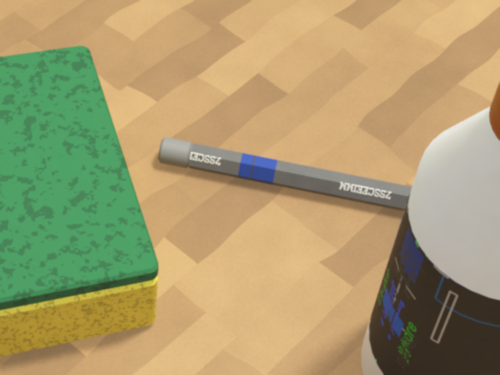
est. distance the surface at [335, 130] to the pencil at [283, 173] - 3.9 centimeters
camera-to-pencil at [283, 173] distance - 41.2 centimeters
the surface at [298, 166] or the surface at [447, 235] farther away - the surface at [298, 166]
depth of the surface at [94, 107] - 39.1 centimeters
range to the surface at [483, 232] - 29.0 centimeters
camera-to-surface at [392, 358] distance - 34.5 centimeters
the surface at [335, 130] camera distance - 44.0 centimeters
